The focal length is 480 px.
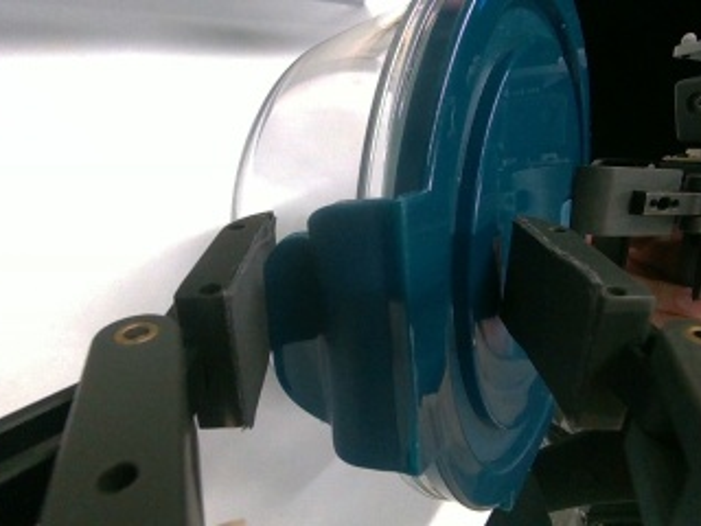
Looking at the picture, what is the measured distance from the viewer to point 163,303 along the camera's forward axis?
161 mm

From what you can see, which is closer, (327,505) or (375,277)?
(375,277)

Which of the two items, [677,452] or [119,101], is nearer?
[677,452]

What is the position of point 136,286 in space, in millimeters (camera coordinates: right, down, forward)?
(-70, 8, 158)

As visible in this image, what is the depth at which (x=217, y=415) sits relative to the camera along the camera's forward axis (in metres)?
0.083

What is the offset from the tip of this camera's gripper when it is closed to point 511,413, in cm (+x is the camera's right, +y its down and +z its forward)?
(4.6, 5.4, 4.7)

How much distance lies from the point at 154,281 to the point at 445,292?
0.107 meters

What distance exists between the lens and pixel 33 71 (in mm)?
164

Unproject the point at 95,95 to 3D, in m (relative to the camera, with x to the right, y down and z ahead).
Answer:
(-0.093, -0.061, 0.175)

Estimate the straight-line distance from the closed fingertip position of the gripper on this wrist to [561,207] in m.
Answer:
0.100

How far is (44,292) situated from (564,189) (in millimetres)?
176

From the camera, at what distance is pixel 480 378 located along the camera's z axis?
0.395 ft

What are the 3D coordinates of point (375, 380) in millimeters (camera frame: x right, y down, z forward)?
(5, 23, 93)

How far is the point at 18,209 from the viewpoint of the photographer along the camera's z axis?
0.144m

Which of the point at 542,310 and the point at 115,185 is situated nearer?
the point at 542,310

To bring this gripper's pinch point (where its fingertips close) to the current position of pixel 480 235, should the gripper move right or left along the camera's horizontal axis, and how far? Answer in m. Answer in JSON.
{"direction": "right", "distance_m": 0.022}

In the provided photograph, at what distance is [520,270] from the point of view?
0.344ft

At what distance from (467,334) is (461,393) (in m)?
0.017

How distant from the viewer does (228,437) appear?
0.516ft

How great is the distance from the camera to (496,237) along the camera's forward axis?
117 millimetres

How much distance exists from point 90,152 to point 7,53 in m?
0.041

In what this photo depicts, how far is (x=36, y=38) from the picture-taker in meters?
0.169

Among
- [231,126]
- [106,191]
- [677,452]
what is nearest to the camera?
[677,452]

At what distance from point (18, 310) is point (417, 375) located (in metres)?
0.114

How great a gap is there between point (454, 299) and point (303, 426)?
3.86 inches

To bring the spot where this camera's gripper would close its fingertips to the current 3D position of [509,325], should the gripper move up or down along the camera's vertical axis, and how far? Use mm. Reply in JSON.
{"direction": "down", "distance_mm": 20}

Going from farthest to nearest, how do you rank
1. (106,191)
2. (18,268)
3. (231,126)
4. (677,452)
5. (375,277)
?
(231,126)
(106,191)
(18,268)
(375,277)
(677,452)
